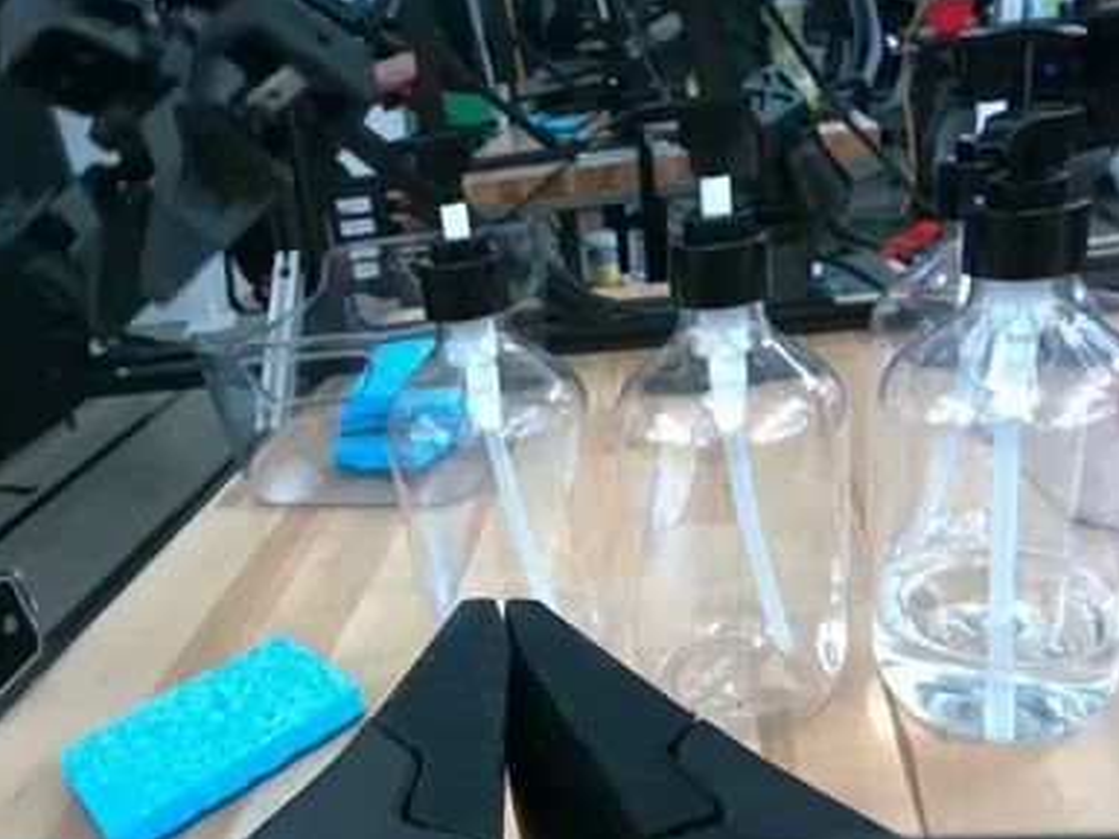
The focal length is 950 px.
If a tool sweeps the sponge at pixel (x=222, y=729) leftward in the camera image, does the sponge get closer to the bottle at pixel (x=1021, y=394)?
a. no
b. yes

a.

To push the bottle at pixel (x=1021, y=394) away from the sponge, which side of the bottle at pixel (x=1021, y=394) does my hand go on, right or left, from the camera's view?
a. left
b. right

a.

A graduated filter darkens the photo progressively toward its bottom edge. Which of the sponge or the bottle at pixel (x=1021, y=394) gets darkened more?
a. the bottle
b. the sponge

b.

